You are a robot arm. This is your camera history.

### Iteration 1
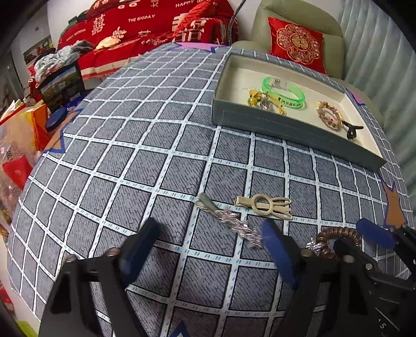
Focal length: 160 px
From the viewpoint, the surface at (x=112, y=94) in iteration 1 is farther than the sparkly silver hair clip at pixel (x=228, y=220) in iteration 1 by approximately 3.7 inches.
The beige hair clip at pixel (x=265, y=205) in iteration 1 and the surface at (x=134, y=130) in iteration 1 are 6.4 inches apart.

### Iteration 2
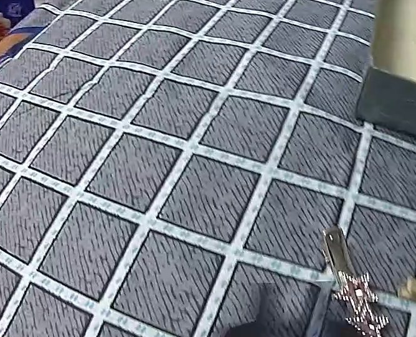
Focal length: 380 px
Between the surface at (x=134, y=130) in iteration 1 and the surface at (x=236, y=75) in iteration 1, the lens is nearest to the surface at (x=134, y=130) in iteration 1.
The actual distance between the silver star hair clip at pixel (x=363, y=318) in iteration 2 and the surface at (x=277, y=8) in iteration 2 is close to 8.7 inches.
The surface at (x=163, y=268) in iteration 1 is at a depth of 4.1 inches.
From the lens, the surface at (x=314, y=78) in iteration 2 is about 8.3 inches away.
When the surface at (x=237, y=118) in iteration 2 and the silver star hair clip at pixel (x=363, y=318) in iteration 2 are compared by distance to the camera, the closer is the silver star hair clip at pixel (x=363, y=318) in iteration 2.
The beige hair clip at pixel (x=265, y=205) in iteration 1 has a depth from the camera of 5.1 inches.
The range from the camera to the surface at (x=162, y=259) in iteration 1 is 4.2 inches.
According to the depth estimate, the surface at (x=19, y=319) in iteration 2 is 5.5 inches from the camera.
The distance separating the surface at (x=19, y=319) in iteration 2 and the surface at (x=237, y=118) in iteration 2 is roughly 5.6 inches.
